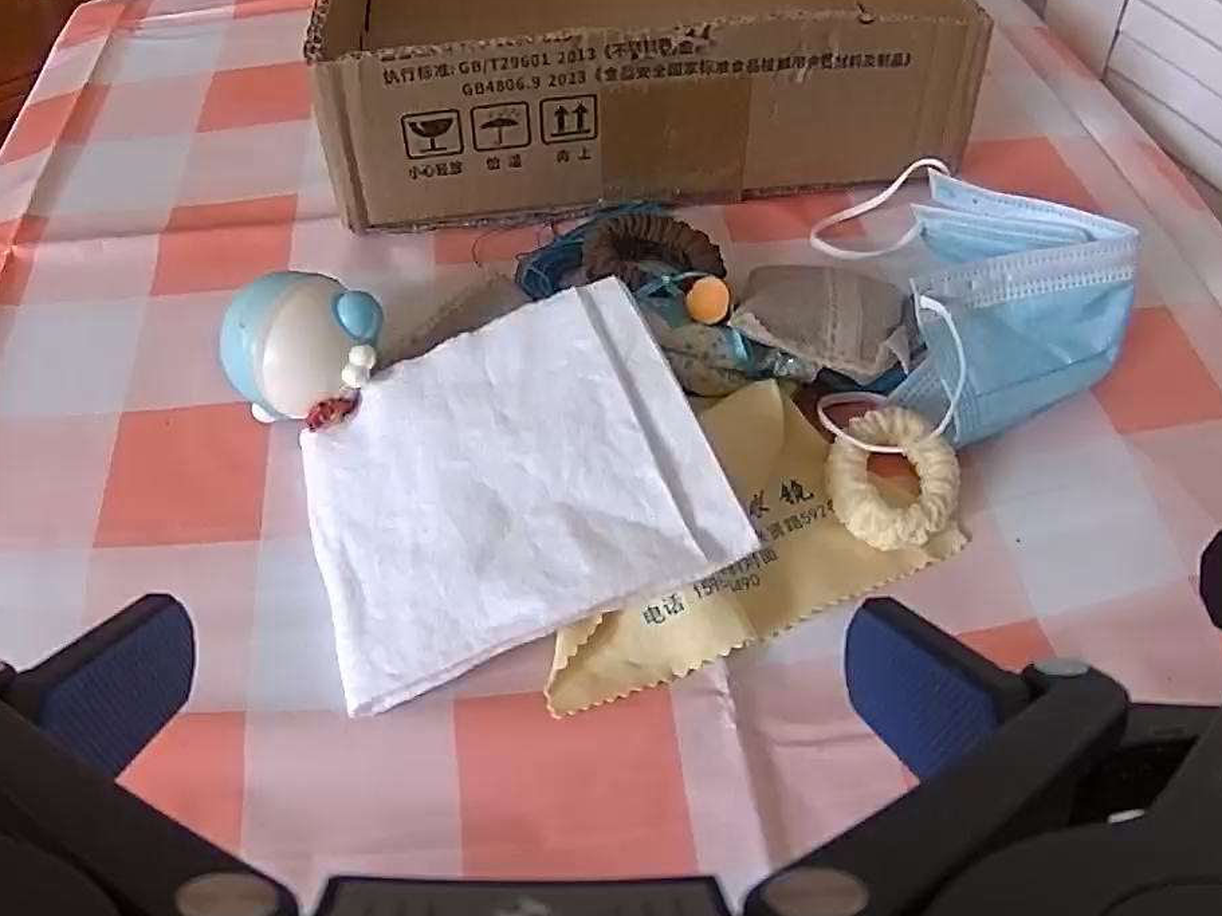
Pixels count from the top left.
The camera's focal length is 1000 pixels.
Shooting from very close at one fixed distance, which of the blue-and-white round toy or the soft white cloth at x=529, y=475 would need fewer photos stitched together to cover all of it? the blue-and-white round toy
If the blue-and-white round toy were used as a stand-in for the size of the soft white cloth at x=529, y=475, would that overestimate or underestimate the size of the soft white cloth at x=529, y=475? underestimate
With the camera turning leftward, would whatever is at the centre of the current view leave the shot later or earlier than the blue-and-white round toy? earlier
